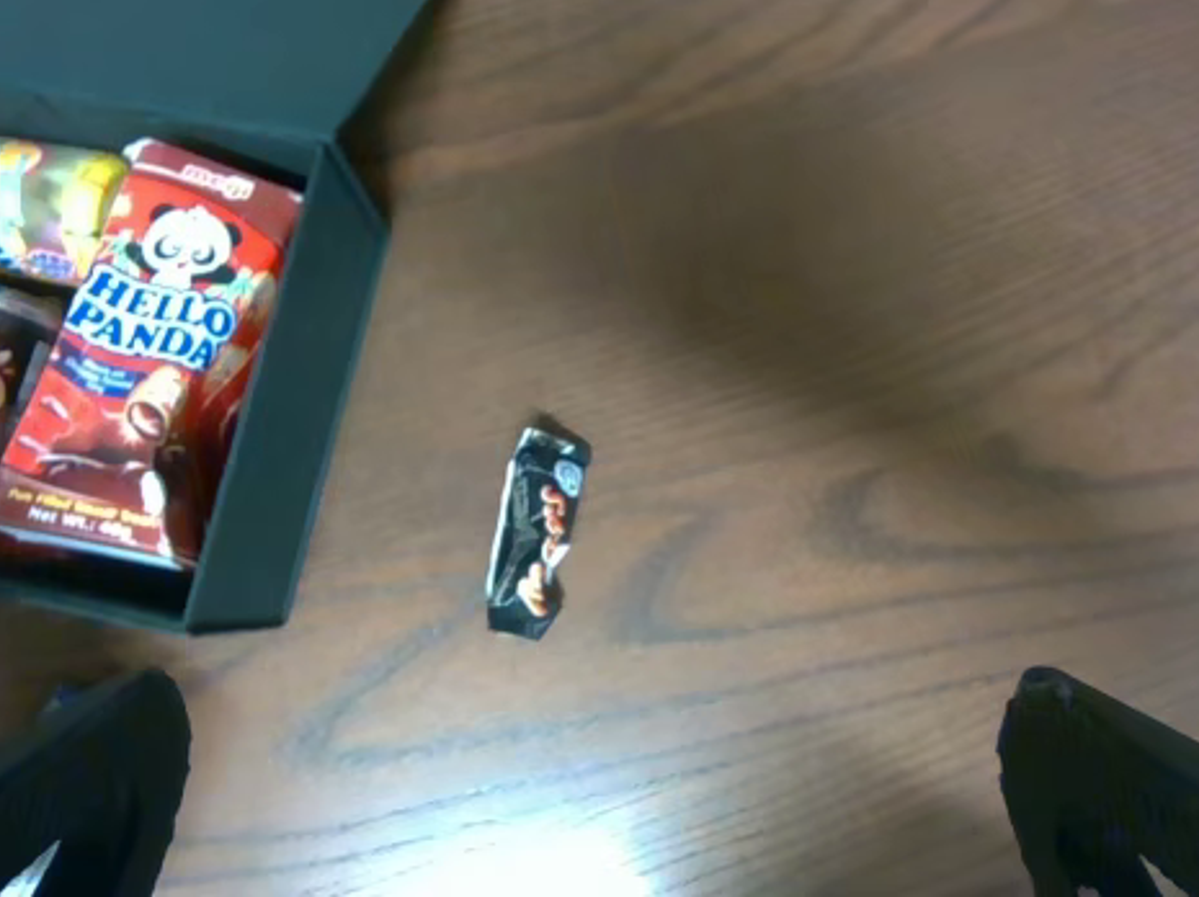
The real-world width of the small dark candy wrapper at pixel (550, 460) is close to 2.8 cm.
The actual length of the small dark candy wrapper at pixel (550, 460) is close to 8.2 cm.
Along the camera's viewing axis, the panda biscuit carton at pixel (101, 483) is 26.0 cm out.
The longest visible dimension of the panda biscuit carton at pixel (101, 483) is 14.0 cm.
